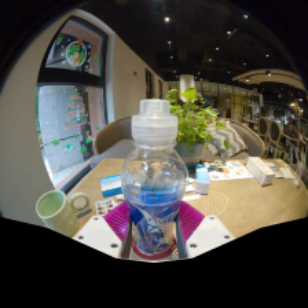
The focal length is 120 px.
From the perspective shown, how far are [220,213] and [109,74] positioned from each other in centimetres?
192.4

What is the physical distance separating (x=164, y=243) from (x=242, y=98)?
24.063 feet

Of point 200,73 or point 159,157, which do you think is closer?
point 159,157

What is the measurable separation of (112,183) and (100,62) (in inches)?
69.65

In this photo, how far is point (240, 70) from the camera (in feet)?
9.764

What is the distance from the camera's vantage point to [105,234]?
71 mm

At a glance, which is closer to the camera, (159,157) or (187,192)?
(159,157)

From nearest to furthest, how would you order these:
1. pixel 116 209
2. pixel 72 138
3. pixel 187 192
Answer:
pixel 116 209, pixel 187 192, pixel 72 138

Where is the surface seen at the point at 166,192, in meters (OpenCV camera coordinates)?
(0.009, 0.030, 0.087)

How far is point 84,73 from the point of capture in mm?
955

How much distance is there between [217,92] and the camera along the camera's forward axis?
5028 mm

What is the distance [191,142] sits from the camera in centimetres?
37.8

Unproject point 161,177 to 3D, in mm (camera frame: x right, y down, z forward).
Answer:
(5, 18, 87)

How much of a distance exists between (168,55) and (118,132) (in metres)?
3.805

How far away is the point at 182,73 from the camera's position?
4064 mm

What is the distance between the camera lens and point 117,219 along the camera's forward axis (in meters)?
0.095

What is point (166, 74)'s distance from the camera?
5008 mm
